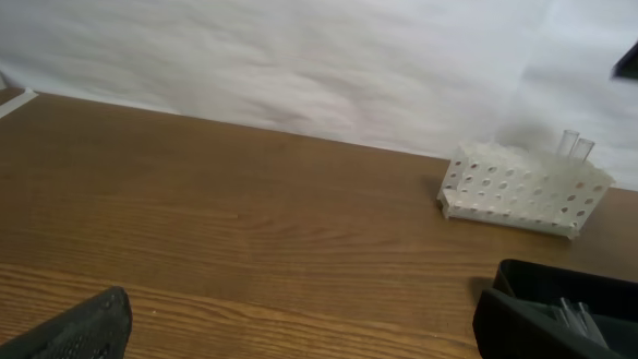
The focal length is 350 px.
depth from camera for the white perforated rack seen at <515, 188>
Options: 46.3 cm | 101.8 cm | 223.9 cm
46.3 cm
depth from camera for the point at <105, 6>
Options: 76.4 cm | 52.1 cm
52.1 cm
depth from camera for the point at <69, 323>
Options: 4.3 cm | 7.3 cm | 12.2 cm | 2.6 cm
7.3 cm
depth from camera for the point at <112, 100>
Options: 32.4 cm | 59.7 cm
59.7 cm
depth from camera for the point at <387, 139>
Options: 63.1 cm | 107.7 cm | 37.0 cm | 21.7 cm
63.1 cm
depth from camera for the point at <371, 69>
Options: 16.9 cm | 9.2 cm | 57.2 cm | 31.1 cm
57.2 cm
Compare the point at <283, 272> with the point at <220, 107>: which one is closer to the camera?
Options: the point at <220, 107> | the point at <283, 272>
the point at <283, 272>
